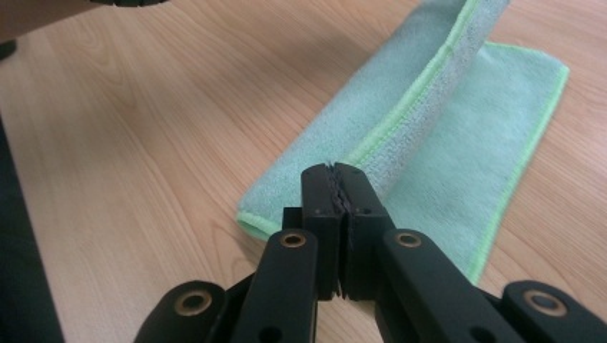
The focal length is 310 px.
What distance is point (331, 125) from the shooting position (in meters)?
0.222

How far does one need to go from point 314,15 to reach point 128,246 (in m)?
0.271

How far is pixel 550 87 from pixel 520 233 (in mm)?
134

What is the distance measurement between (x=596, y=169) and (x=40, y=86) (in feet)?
1.492

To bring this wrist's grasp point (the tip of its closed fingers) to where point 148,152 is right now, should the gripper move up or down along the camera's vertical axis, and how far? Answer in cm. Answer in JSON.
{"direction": "up", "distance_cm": 2.1}

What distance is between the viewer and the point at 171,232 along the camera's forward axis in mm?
200

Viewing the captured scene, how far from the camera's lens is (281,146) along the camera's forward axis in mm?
230

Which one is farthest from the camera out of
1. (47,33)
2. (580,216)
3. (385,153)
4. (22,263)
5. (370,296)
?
(47,33)

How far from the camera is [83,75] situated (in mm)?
298

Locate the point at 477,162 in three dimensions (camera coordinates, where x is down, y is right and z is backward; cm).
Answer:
(-0.6, 11.8, -20.9)

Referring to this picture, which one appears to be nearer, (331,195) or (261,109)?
(331,195)

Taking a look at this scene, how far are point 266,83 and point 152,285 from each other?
6.93 inches

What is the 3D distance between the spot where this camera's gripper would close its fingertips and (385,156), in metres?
0.056

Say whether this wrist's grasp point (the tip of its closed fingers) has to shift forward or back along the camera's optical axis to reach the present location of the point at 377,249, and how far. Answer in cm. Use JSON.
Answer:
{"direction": "back", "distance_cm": 3.9}

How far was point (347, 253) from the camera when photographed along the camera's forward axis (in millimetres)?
78

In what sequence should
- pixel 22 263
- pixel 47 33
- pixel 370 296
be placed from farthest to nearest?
pixel 47 33, pixel 22 263, pixel 370 296

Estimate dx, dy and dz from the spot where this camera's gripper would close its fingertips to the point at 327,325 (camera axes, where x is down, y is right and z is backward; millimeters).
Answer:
(75, 4, -51)

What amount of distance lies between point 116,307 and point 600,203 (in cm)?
29.3

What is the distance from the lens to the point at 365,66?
0.258 meters

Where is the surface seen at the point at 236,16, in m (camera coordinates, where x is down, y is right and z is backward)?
(-0.164, -0.070, -0.329)

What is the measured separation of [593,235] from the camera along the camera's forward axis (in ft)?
0.582

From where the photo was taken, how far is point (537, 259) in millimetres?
173

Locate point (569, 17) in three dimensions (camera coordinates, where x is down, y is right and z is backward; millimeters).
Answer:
(-140, 243, -283)

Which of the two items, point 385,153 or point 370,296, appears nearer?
point 370,296

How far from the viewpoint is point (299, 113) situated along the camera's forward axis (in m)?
0.246

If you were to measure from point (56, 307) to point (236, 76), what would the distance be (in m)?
0.209
